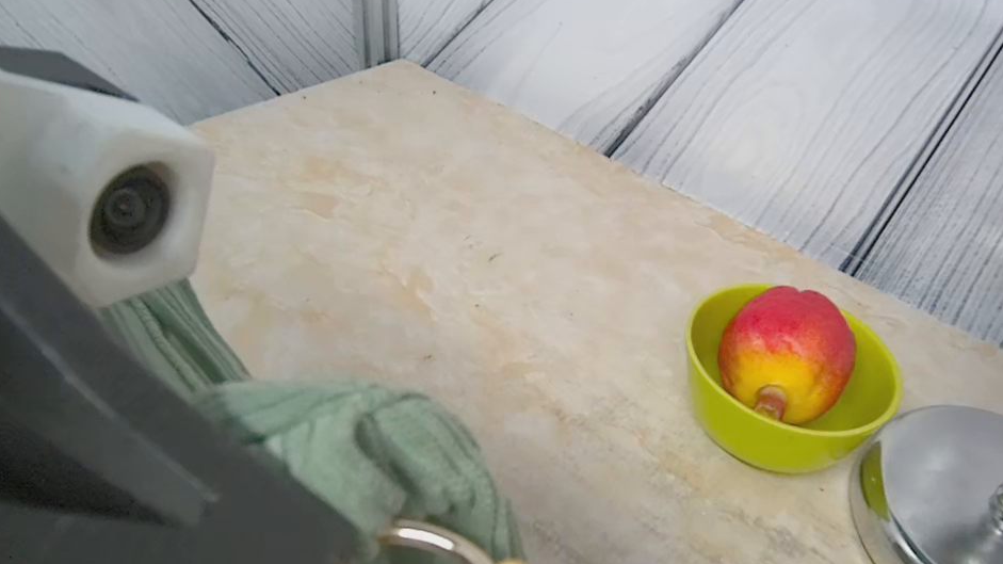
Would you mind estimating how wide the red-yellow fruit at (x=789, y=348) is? In reality, the red-yellow fruit at (x=789, y=348) is 62 mm wide.
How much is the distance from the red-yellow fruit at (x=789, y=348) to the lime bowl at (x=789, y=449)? From the red-yellow fruit at (x=789, y=348) to the lime bowl at (x=789, y=449) it is 45 mm.
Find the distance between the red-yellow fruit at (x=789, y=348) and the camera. Seen from the camera, the red-yellow fruit at (x=789, y=348) lies at a depth of 346 mm.
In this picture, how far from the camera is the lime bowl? The depth of the lime bowl is 341 mm.
